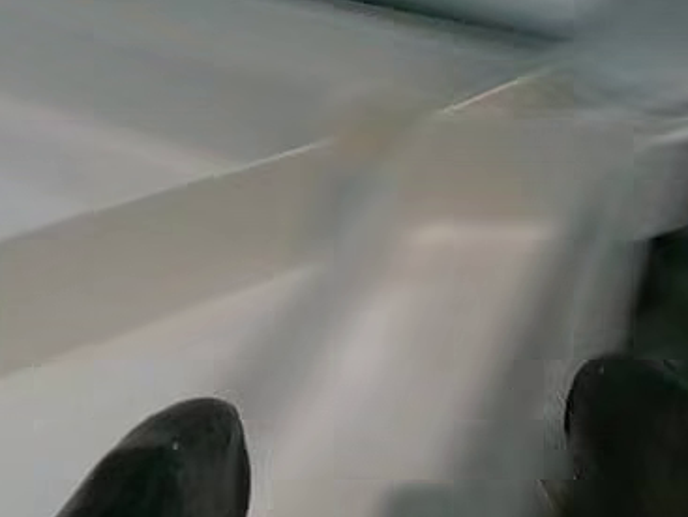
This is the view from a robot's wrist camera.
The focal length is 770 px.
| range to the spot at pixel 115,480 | 72 mm |
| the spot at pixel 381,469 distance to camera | 140 mm |
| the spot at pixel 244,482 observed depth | 97 mm |
